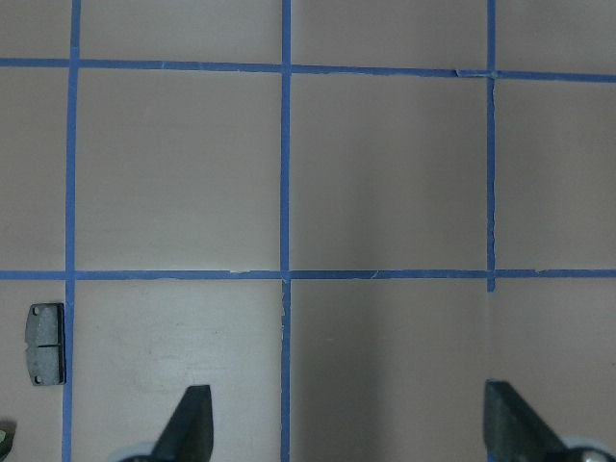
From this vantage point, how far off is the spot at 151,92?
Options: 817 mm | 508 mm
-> 508 mm
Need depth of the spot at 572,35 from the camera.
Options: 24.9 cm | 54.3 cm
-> 54.3 cm
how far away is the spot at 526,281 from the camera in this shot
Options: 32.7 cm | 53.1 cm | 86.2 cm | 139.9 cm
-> 53.1 cm
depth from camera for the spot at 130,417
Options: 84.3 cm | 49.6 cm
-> 49.6 cm
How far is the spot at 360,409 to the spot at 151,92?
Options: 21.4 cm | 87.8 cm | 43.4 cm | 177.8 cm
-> 43.4 cm
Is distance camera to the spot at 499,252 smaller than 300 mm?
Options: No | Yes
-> No
